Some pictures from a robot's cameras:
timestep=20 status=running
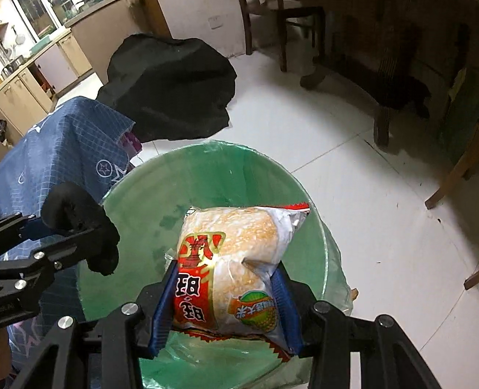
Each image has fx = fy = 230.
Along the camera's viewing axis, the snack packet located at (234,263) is 0.082 m out.
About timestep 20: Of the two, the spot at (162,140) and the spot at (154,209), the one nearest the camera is the spot at (154,209).
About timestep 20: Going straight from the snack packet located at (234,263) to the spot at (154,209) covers 0.212 m.
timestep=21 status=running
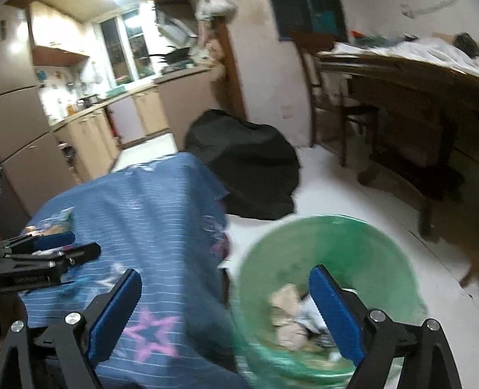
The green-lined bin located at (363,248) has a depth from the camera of 0.303 m.
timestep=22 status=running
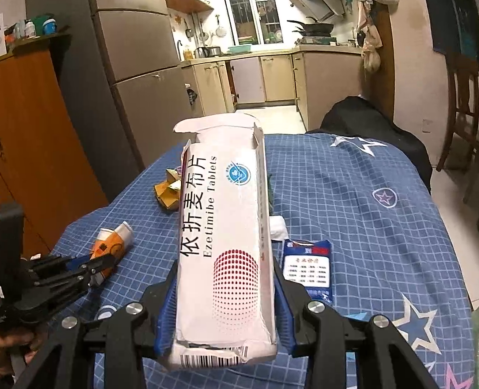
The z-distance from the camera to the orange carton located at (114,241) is 0.256 m.
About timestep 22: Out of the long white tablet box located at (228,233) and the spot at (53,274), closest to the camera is the long white tablet box located at (228,233).
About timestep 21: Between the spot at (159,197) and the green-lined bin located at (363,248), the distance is 0.368 m.
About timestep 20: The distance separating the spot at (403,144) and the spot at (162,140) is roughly 1.108 m.
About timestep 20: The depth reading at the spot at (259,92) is 1.097 m.
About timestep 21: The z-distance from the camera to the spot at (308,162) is 1.526 m.
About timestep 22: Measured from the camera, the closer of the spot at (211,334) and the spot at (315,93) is the spot at (211,334).
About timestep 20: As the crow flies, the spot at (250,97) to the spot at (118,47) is 1.047 m.
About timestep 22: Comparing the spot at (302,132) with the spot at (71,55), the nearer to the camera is the spot at (71,55).
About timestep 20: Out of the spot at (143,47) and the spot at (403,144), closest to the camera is the spot at (403,144).
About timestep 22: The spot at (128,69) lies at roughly 0.751 m from the camera.
